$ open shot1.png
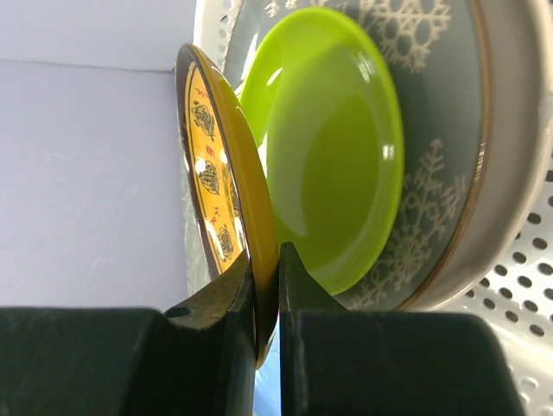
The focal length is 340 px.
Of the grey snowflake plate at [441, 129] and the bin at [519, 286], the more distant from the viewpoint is the bin.
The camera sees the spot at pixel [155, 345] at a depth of 3.3 cm.
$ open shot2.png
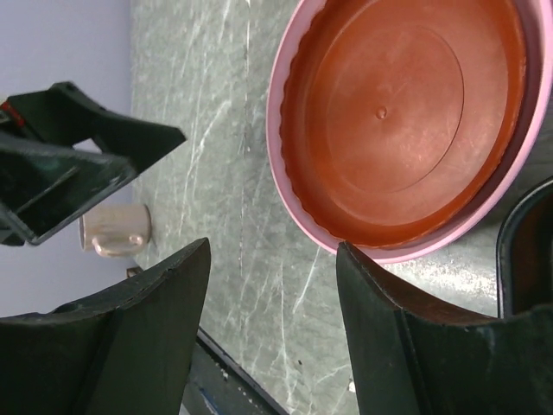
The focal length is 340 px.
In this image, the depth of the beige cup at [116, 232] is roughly 62.6 cm.
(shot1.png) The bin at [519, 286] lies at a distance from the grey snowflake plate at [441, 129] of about 10.8 cm.
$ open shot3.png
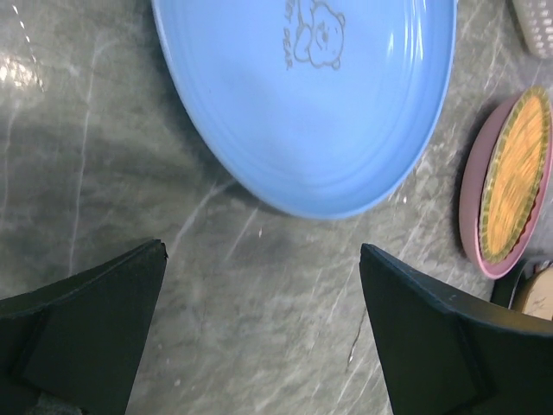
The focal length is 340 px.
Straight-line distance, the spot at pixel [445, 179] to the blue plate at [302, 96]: 19.3 cm.
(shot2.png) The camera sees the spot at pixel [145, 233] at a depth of 66.0 cm.
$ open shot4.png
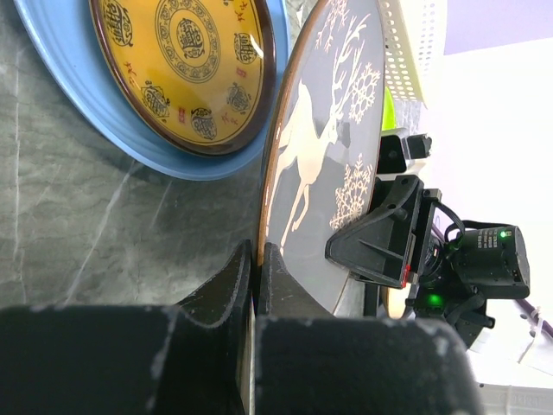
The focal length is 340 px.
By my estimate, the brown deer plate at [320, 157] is 20.3 cm from the camera.
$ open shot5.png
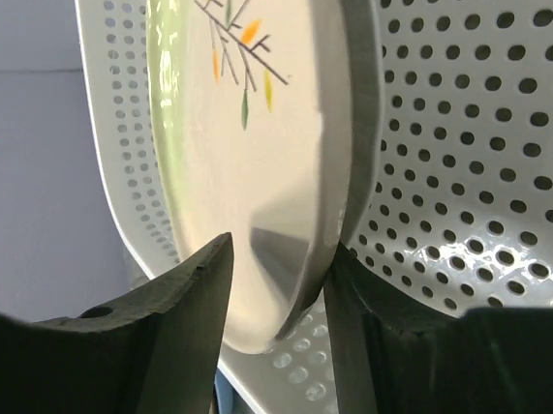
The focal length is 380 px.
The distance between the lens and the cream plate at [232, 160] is 16.1 cm.
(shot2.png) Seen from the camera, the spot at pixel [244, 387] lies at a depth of 39.1 cm.
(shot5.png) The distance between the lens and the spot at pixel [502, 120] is 13.6 cm.
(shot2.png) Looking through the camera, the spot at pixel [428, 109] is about 20.1 cm away.
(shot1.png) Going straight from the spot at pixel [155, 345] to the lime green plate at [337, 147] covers 15.2 cm.
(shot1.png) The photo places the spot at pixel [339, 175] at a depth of 17.5 cm.
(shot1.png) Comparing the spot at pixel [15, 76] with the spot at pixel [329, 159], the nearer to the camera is the spot at pixel [329, 159].
